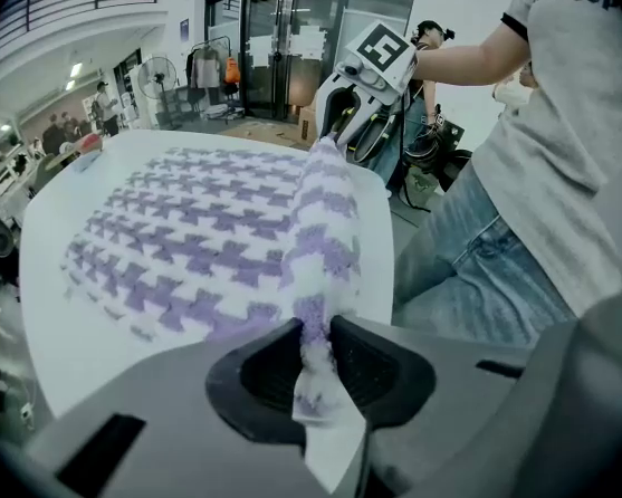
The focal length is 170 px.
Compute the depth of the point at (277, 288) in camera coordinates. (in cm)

Close to 15.6 cm.

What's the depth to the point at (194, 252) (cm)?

16.4 cm from the camera.

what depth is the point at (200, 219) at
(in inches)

Estimated at 7.5 in.

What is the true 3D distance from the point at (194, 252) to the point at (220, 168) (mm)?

Around 179 mm, point to point.

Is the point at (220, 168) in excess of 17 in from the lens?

nope

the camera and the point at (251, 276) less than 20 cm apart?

yep

